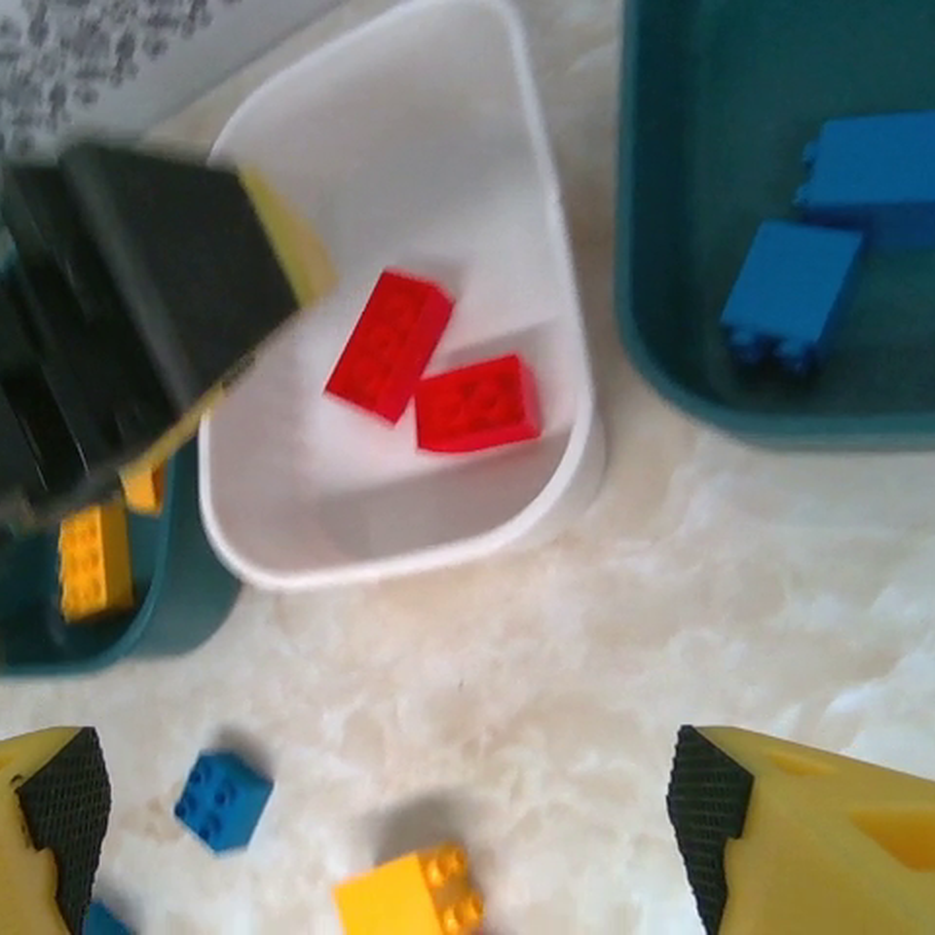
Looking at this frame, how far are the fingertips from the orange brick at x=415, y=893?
204 millimeters
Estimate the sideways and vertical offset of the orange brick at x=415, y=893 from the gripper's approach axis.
10 millimeters right, then 174 millimeters down
